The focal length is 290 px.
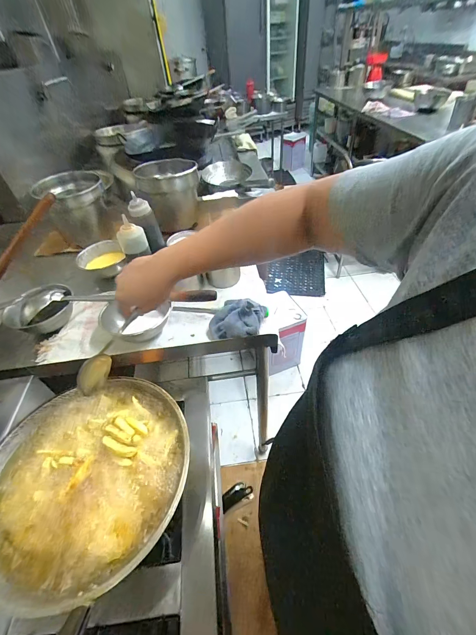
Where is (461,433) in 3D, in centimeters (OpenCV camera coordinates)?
(11.8, 6.1, 15.1)

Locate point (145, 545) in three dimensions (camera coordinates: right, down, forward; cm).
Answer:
(-13.8, 34.1, 43.0)

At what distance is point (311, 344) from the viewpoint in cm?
225.4

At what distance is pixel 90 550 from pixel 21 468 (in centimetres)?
21.2

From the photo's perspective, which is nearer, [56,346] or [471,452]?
[471,452]

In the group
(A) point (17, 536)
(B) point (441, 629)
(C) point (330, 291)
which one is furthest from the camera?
(C) point (330, 291)

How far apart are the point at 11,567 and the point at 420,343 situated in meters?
0.624

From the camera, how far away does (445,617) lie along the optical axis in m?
0.129

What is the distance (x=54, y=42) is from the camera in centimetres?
192.4

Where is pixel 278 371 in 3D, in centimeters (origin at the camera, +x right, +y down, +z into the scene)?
(22.6, 30.7, 162.0)

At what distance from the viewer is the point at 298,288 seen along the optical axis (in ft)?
7.017

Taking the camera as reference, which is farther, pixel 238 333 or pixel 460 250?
pixel 238 333

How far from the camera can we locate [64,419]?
595mm

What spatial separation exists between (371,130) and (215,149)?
4.018 feet

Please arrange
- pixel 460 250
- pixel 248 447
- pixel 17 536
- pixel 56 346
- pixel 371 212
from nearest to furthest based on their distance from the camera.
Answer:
pixel 460 250 → pixel 371 212 → pixel 17 536 → pixel 56 346 → pixel 248 447

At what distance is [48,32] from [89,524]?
268.2 cm

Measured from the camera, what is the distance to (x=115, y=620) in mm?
442

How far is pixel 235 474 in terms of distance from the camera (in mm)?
1241

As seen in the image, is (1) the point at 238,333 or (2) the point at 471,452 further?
(1) the point at 238,333

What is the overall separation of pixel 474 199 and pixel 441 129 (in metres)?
2.742

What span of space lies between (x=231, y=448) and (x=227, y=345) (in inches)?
34.07

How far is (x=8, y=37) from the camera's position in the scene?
1.236m

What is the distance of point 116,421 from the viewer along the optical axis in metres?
0.553
